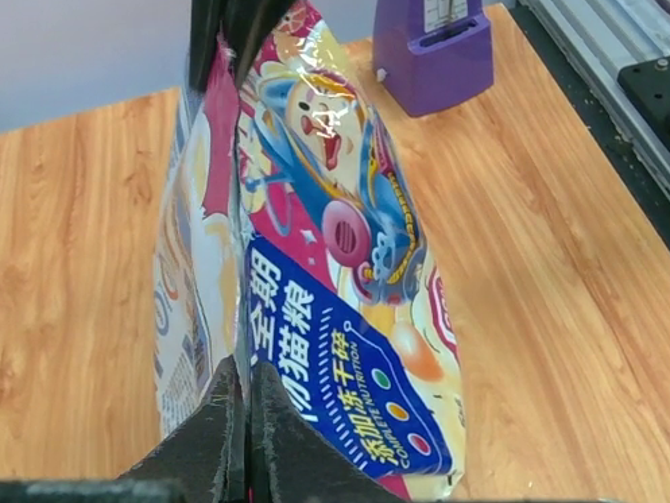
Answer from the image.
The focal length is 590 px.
**left/right distance from the fingertips to the cat food bag located at <298, 286>
Report lengths in m.**
right by 0.019 meters

**Distance the end effector must still advance to come level with the cat food bag located at <298, 286>?
A: 0.149 meters
B: 0.080 meters**
B

